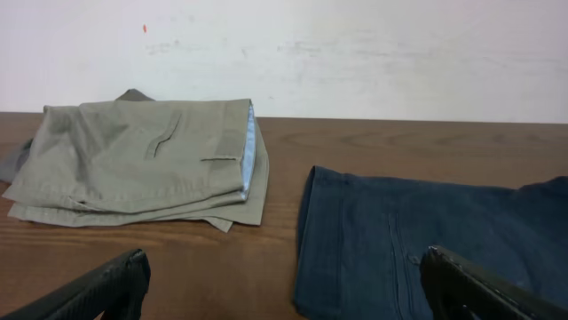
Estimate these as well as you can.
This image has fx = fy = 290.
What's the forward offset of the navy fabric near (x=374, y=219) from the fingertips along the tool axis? 0.208m or so.
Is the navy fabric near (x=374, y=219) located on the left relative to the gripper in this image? No
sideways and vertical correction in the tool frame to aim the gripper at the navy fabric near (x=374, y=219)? You'd move 0.105m right and 0.142m down.
